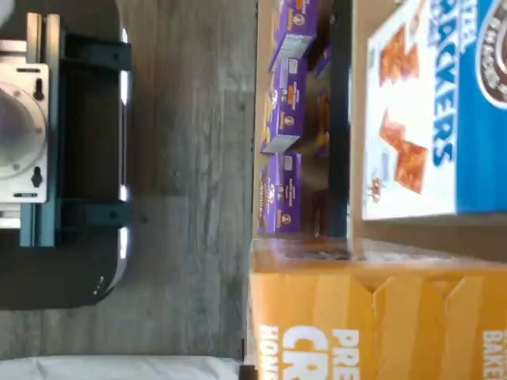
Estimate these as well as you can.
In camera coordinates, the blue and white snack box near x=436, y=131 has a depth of 25.8 centimeters.
